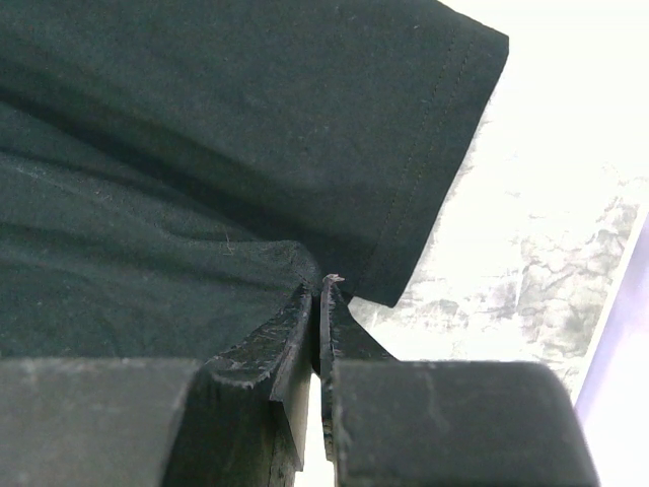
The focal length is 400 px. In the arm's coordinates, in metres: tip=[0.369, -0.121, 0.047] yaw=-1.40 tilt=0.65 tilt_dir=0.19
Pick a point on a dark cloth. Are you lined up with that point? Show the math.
Dark cloth: at (210, 156)
Where the gripper would land if lowered vertically: (323, 265)
Gap right in the picture ≈ -0.046 m
Gap up in the picture ≈ 0.049 m
Picture right, in the arm's axes = (cos(yaw), sin(yaw)) = (cos(-1.40), sin(-1.40)) = (0.170, -0.985)
Picture up, in the arm's axes = (-sin(yaw), cos(yaw)) = (0.985, 0.170)
Move = gap right × picture right + gap up × picture up = -0.046 × (0.170, -0.985) + 0.049 × (0.985, 0.170) = (0.040, 0.054) m
New position = tip + move = (0.369, -0.121) + (0.040, 0.054) = (0.409, -0.067) m
Distance to move = √(0.040² + 0.054²) = 0.067 m
Lined up (within 0.02 m)? 0.067 ≥ 0.02, so no
